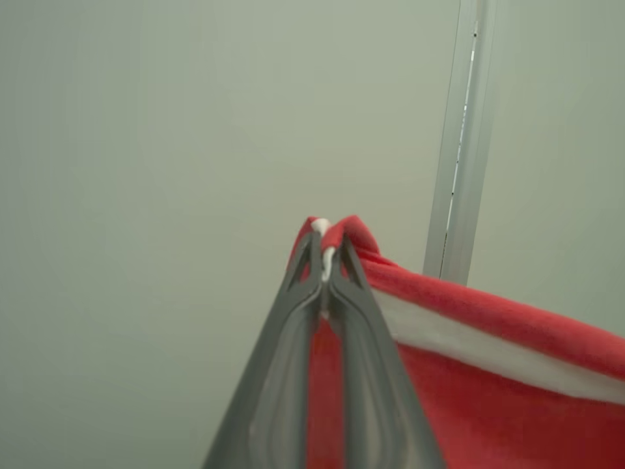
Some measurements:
### How much distance separates the camera from the metal rail (cm)? Format: JSON
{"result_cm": 46.1}

### depth from camera for the point at 157,131
(in cm) Format: JSON
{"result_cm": 40.0}

### Give the depth of the point at 53,290 relative to the camera. (in cm) Format: JSON
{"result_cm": 40.1}

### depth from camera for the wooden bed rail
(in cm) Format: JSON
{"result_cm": null}

